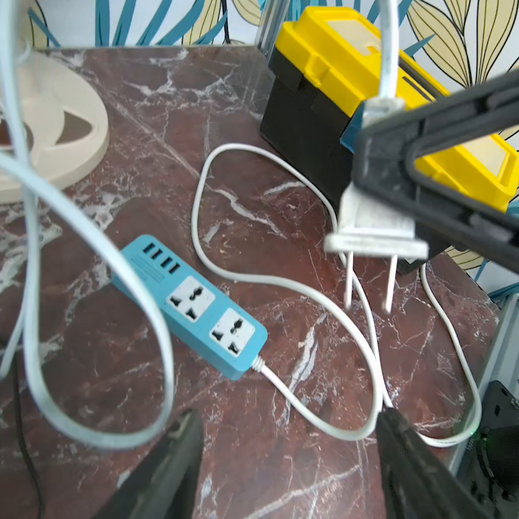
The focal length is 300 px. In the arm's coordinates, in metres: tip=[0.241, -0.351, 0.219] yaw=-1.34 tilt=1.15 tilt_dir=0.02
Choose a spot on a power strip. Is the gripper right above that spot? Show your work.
Power strip: pixel (188, 304)
Where the gripper would land: (184, 461)
Error right in the image: about -0.024 m
Error up in the image: about 0.113 m
Image right, in the arm's axes = (cos(yaw), sin(yaw)) = (cos(-1.34), sin(-1.34)) = (0.229, -0.973)
Image up, in the arm's axes = (-sin(yaw), cos(yaw)) = (0.973, 0.229)
Move = error right * image right + error up * image up = -0.024 * (0.229, -0.973) + 0.113 * (0.973, 0.229) = (0.104, 0.049) m
New position = tip + move = (0.241, -0.351) + (0.104, 0.049) = (0.345, -0.302) m
Distance to move = sqrt(0.104^2 + 0.049^2) = 0.115 m
Lined up (within 0.02 m)? 0.115 >= 0.02, so no
